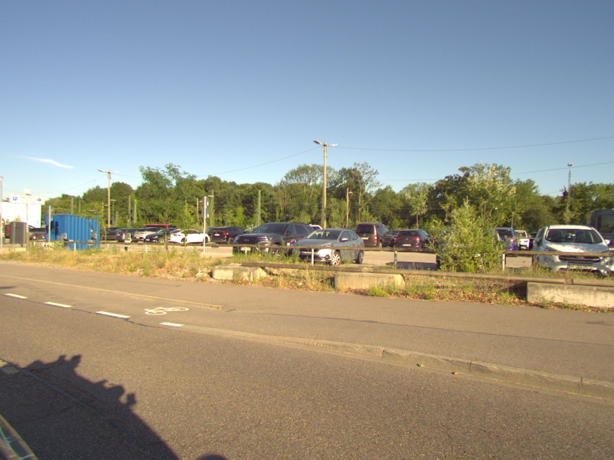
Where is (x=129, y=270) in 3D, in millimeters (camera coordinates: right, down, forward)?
(-6440, 1448, 14037)

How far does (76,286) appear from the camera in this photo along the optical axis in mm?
11504

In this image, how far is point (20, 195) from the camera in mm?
20253

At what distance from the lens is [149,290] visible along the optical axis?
34.3 feet

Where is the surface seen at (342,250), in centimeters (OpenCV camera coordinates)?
(116, 67, 1266)

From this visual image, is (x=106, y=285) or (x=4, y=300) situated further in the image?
(x=106, y=285)

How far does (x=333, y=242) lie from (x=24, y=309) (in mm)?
9577

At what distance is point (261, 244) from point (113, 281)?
5.43 metres

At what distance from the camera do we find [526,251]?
10.3 m

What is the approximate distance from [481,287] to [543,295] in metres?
1.42

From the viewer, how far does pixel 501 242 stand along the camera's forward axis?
33.3 ft

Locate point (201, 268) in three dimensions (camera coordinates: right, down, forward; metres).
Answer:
(-3.59, 1.29, 13.25)

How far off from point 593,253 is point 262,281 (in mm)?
8551

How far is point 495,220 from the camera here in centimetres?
1022

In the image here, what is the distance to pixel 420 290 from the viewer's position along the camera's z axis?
8.50 m

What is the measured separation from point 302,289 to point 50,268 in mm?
12333

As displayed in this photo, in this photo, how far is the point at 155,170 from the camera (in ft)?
54.3

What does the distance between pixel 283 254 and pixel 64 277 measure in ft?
25.1

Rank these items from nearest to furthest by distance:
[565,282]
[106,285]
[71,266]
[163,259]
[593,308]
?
[593,308]
[565,282]
[106,285]
[163,259]
[71,266]

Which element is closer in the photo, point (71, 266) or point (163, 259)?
point (163, 259)

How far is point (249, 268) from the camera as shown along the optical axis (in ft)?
37.0

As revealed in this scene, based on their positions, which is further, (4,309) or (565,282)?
(4,309)

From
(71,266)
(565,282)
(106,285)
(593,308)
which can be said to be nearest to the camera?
(593,308)
